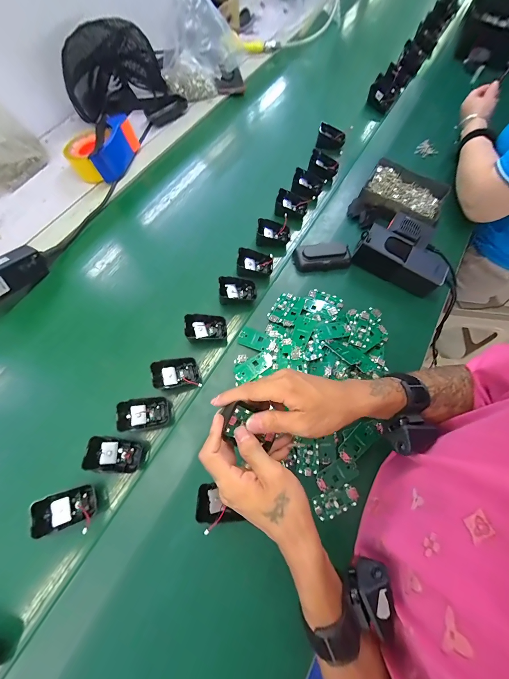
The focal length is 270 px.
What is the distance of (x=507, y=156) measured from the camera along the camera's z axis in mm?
490

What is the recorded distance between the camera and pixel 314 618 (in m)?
0.24

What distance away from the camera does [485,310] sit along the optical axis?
799 millimetres

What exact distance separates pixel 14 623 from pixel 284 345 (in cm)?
50.0

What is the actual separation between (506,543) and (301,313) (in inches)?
13.92

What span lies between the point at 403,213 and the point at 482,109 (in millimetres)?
448

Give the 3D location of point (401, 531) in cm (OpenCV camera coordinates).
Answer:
(15.4, 20.1, 28.2)

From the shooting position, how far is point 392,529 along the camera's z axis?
0.29m

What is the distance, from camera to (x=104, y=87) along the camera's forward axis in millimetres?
709

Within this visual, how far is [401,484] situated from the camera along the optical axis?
32.1 cm

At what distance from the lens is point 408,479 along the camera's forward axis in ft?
1.03

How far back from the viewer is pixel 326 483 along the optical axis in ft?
1.25

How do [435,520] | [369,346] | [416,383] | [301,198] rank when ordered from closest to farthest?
[435,520] < [416,383] < [369,346] < [301,198]

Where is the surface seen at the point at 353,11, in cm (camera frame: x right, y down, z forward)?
(39.9, -131.8, 108.0)

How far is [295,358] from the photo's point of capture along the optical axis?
1.408 feet

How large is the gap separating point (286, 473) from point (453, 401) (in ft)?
0.79

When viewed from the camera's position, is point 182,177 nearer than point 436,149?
Yes

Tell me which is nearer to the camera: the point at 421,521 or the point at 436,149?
the point at 421,521

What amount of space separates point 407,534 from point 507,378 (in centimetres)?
19.5

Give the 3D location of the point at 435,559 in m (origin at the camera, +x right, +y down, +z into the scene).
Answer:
(0.153, 0.186, 0.227)

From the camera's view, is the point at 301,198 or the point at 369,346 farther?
the point at 301,198

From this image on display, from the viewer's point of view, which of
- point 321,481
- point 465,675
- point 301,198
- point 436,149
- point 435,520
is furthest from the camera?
point 436,149

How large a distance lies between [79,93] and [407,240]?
30.64 inches
